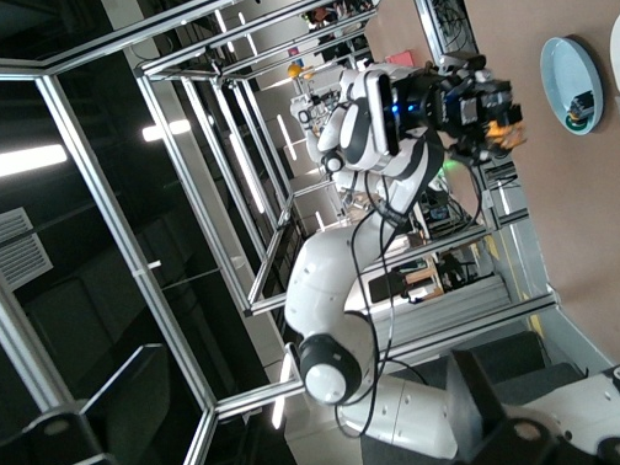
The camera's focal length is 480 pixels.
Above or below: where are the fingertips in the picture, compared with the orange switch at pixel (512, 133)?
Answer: below
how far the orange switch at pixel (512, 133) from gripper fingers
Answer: about 16.8 in
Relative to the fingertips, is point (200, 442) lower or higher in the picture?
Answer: lower
